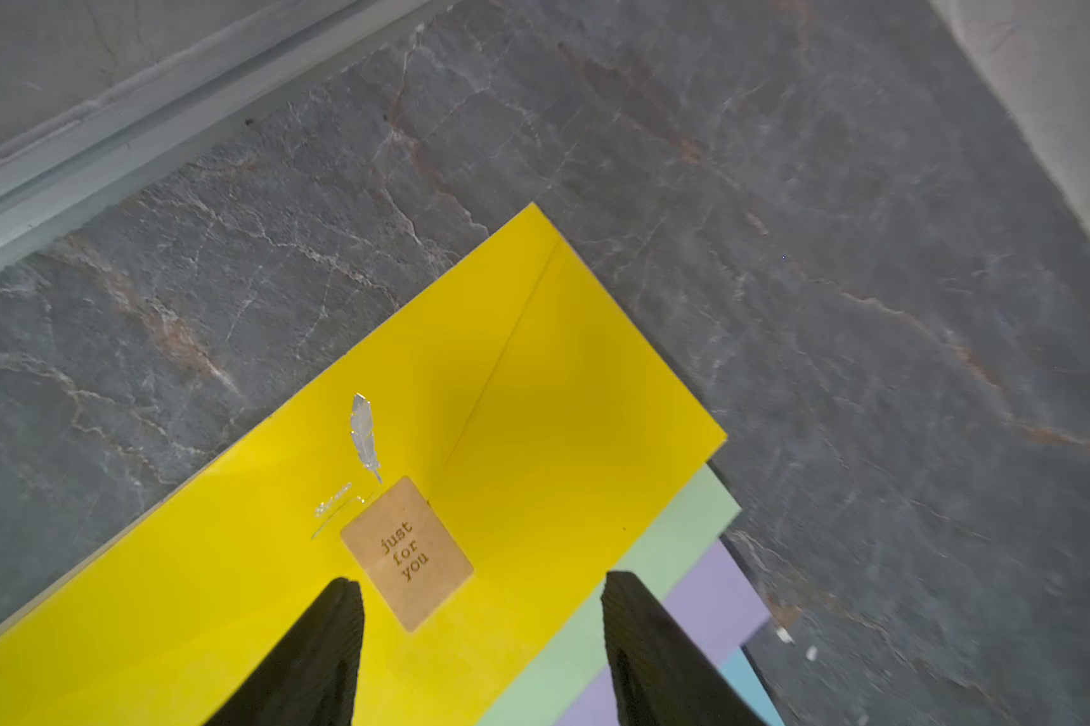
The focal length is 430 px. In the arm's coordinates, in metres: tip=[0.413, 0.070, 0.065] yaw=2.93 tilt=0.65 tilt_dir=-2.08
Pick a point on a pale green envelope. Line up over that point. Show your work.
Pale green envelope: pixel (701, 510)
Going straight down, the gripper lands at: (451, 549)
Offset right in the picture ≈ 0.094 m
Offset up in the picture ≈ 0.008 m
Picture right, in the arm's axes = (cos(yaw), sin(yaw)) = (cos(2.93), sin(2.93)) = (-0.978, 0.210)
Picture up, in the arm's axes = (-sin(yaw), cos(yaw)) = (-0.210, -0.978)
Move = offset right × picture right + offset up × picture up = 0.094 × (-0.978, 0.210) + 0.008 × (-0.210, -0.978) = (-0.094, 0.012) m
Target = tip + move = (0.413, 0.070) + (-0.094, 0.012) = (0.319, 0.082) m
Length of the move = √((-0.094)² + 0.012²) = 0.095 m
Lined up to begin with (within 0.02 m)? 0.095 ≥ 0.02, so no
